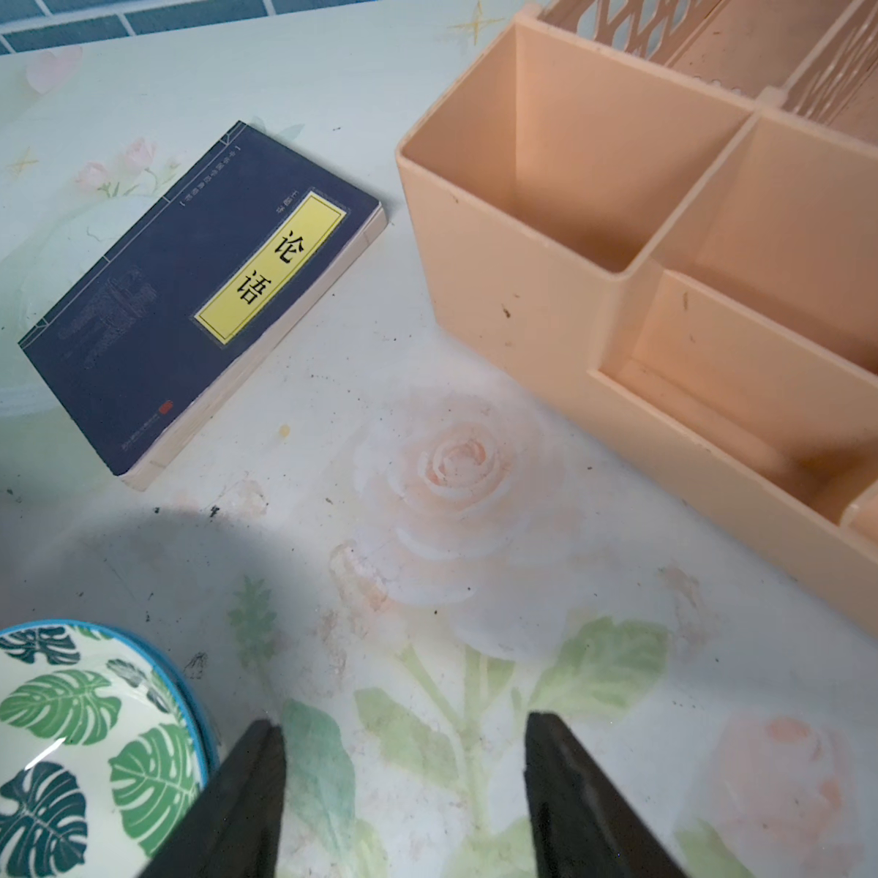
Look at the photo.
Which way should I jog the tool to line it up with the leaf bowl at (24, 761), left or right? Confirmed: left.
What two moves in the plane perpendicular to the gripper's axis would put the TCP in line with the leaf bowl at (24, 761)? It's 141 millimeters left and 94 millimeters down in the gripper's frame.
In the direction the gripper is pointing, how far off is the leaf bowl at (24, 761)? Estimated 56 millimeters.
